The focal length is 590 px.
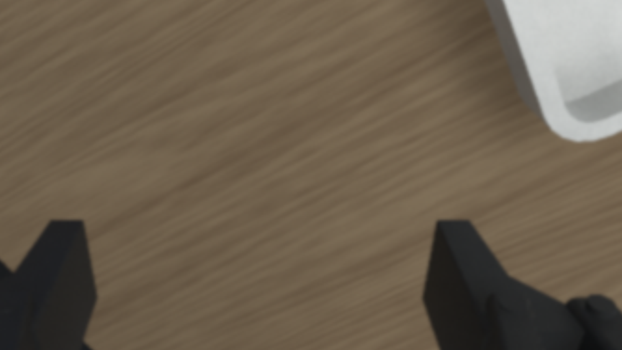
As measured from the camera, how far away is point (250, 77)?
172mm

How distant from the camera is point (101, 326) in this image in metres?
0.216

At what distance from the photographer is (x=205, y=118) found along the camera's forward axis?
0.177 meters

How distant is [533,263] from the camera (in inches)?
8.66

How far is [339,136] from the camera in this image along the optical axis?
0.609ft

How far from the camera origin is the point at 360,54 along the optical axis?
173mm

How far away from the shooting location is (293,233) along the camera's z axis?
20.3cm

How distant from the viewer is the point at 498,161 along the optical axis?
0.644ft
